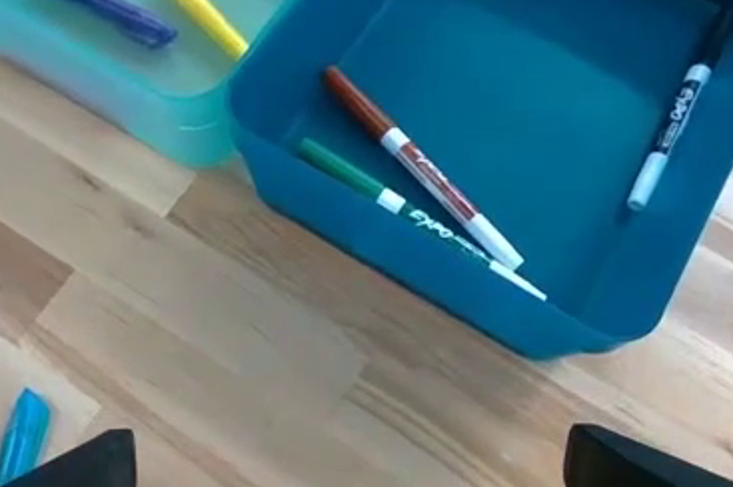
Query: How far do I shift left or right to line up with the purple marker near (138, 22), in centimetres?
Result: 9.4 cm to the left
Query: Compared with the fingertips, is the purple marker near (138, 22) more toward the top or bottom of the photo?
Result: top
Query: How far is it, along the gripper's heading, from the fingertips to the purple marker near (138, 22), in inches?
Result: 10.5 in
